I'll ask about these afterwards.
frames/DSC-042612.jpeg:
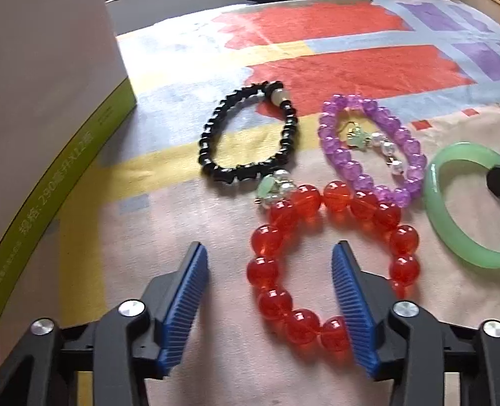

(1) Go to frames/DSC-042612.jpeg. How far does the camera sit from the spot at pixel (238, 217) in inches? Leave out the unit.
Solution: 5.5
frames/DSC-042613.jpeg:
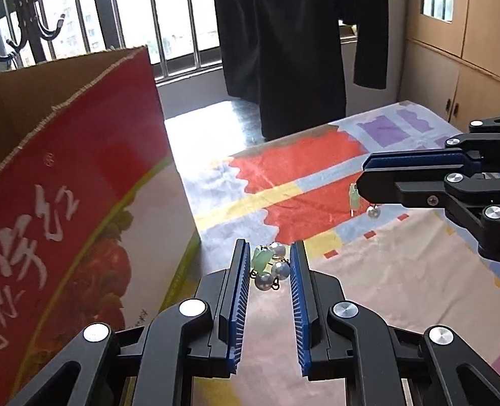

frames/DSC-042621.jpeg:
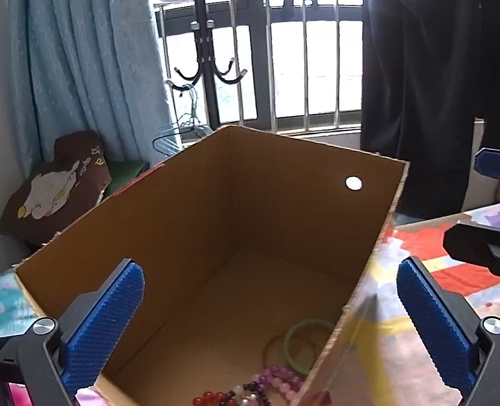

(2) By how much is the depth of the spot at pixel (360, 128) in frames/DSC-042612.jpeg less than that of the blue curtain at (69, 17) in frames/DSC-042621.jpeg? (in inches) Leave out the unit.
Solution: 21.5
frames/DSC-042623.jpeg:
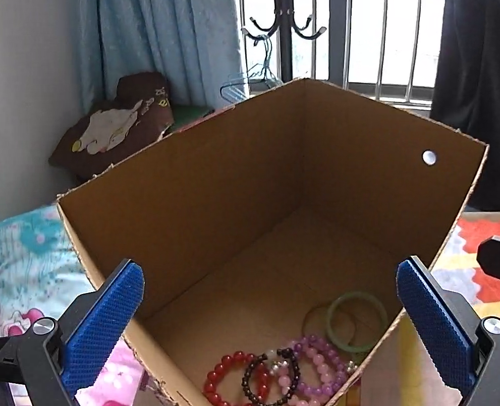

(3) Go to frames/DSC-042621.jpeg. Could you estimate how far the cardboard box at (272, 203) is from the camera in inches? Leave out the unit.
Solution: 16.6
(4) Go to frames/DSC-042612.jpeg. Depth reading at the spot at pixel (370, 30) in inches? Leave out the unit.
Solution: 9.1
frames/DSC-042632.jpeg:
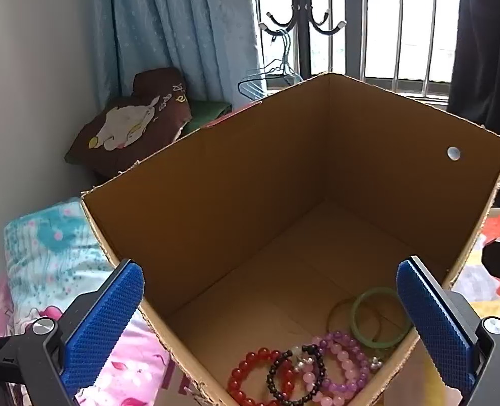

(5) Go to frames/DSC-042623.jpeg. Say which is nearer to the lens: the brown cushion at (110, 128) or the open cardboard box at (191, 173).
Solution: open cardboard box
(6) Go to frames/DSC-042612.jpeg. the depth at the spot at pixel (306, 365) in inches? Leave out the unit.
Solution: 4.1
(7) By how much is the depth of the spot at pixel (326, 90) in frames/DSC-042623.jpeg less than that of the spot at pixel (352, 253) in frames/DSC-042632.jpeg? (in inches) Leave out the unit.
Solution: 2.4
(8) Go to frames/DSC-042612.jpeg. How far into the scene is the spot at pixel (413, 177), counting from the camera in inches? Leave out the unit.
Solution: 5.5
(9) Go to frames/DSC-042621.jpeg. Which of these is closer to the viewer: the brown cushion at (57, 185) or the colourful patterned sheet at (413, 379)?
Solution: colourful patterned sheet
